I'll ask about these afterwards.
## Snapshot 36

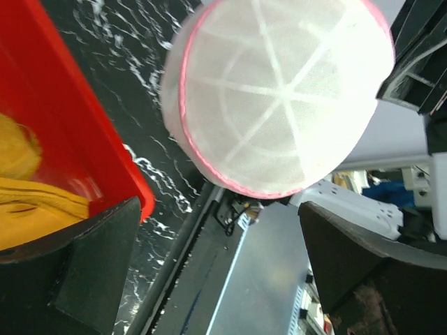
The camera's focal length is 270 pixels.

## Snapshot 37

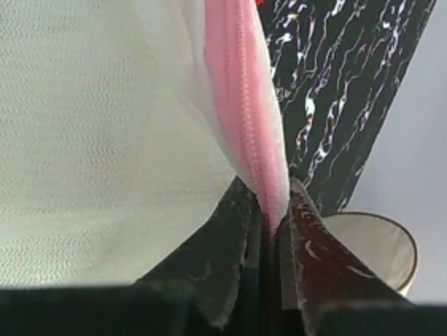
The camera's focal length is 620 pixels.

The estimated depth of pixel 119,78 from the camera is 19.1cm.
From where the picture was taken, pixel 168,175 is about 18.8cm away.
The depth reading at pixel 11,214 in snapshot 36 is 24.3cm.
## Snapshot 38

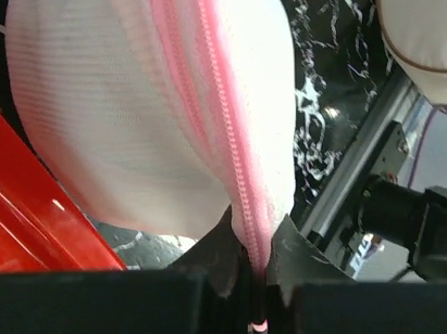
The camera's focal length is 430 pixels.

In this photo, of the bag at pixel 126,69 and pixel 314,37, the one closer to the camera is the bag at pixel 126,69.
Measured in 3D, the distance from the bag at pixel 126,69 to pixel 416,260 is 36.3cm.
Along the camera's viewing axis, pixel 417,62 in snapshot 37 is 82.9cm out.
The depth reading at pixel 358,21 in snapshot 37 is 68.9cm.
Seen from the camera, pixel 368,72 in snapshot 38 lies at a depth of 42.1cm.
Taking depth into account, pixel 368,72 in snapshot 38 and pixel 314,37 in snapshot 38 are 10.7cm apart.
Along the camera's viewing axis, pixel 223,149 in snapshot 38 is 10.9cm out.
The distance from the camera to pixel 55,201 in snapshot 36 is 26.4cm.
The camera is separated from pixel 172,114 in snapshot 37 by 18.8cm.
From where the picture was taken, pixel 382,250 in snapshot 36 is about 8.1cm away.
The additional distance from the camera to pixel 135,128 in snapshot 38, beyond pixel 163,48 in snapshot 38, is 3.6cm.
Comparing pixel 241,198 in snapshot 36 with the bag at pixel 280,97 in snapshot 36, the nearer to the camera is the bag at pixel 280,97 in snapshot 36.
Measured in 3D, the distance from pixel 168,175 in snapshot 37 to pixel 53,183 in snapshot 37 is 3.3cm.
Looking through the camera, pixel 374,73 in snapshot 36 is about 18.8cm away.
